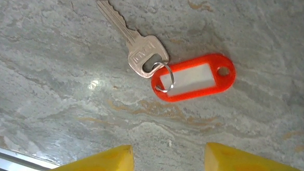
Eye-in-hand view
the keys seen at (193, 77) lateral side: Right.
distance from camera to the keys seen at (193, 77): 11 cm.
